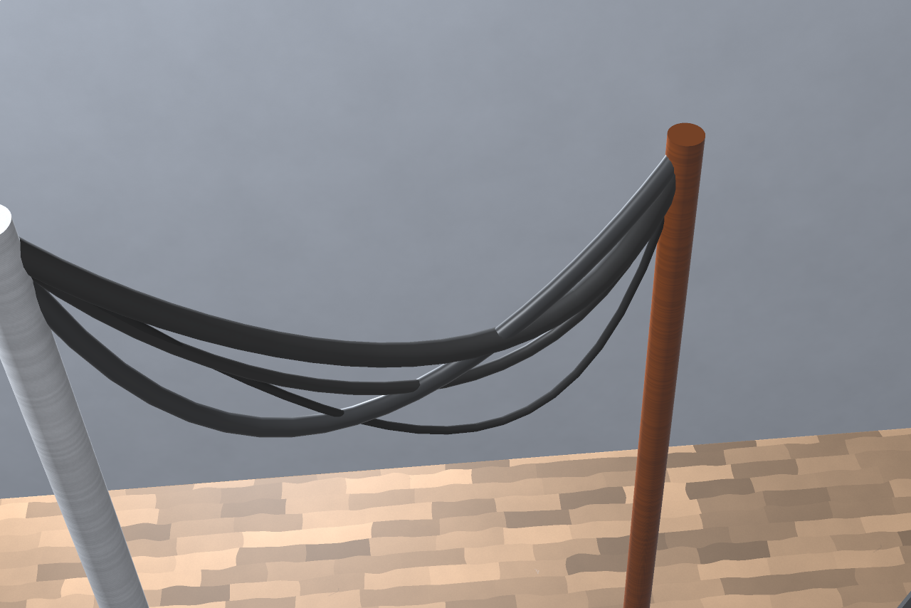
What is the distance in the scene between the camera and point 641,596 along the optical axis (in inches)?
25.68

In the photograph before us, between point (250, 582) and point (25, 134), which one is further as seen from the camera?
point (25, 134)

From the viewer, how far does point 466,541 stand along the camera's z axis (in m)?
0.853

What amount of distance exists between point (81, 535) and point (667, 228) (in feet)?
0.770

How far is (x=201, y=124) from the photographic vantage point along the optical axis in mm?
1078

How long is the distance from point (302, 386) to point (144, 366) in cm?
82.3

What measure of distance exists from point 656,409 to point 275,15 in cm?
56.6

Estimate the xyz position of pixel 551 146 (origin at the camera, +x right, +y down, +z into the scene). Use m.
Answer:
(0.079, -0.129, 1.117)

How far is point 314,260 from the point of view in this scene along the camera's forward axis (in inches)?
46.78

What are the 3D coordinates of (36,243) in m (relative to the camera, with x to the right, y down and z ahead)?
(-0.353, -0.051, 1.151)

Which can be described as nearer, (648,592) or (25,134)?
(648,592)

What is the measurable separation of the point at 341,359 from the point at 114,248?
2.414 ft

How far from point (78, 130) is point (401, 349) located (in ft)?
2.194

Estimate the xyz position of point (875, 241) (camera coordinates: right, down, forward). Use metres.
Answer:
(0.375, -0.056, 1.220)

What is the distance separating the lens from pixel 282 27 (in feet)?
3.346

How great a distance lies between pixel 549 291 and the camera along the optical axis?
1.611 ft

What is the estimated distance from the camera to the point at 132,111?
3.490 ft

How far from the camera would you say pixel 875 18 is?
41.41 inches

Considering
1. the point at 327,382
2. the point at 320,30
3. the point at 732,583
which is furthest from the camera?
the point at 320,30

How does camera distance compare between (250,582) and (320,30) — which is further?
(320,30)

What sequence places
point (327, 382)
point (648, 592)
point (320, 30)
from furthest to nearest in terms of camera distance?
1. point (320, 30)
2. point (648, 592)
3. point (327, 382)

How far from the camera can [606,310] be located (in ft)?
4.126

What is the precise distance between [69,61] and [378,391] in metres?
0.633
